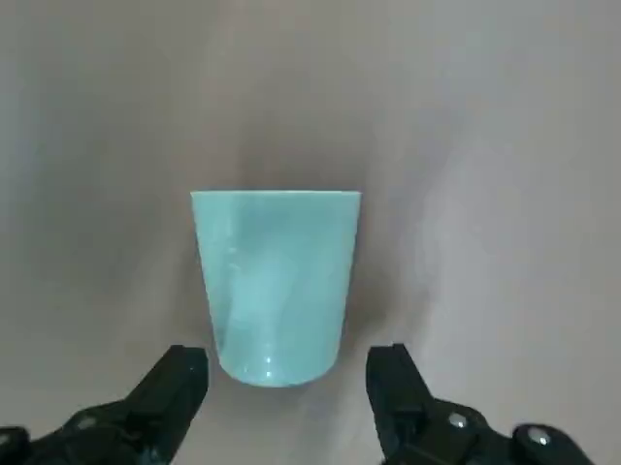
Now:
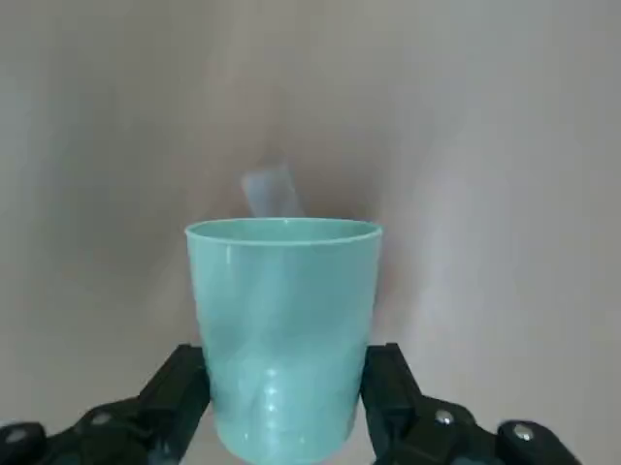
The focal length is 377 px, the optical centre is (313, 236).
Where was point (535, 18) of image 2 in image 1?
[563, 91]
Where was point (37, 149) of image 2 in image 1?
[2, 201]
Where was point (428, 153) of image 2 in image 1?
[443, 231]
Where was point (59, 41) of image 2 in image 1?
[35, 82]
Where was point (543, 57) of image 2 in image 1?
[571, 133]
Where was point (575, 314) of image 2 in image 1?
[600, 417]
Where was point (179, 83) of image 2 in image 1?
[168, 137]
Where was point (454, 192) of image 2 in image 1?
[470, 275]
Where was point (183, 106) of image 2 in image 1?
[172, 162]
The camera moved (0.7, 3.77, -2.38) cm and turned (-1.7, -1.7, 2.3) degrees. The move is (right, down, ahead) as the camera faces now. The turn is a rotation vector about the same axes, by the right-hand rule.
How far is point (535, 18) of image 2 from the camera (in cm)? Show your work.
Same point in image 1: (563, 91)
Lens distortion: small
Without the rotation = (563, 91) rotated by (1.7, 1.7, -2.3) degrees = (576, 64)
Disparity in y = 64 − 18 = 46 px
Pixels from centre = 64 − 236 = -172 px
Depth = (focal length × move down − pixels from centre × move ahead) ÷ disparity = (377 × 3.77 − (-172) × (-2.38)) ÷ 46 = (1421.29 − 409.36) ÷ 46 = 1011.93 ÷ 46 = 22.0 cm
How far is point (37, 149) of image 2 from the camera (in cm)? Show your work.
Same point in image 1: (2, 201)
Lens distortion: small
Without the rotation = (2, 201) rotated by (1.7, 1.7, -2.3) degrees = (18, 203)
Disparity in y = 203 − 149 = 54 px
Pixels from centre = 203 − 236 = -33 px
Depth = (focal length × move down − pixels from centre × move ahead) ÷ disparity = (377 × 3.77 − (-33) × (-2.38)) ÷ 54 = (1421.29 − 78.54) ÷ 54 = 1342.75 ÷ 54 = 24.9 cm
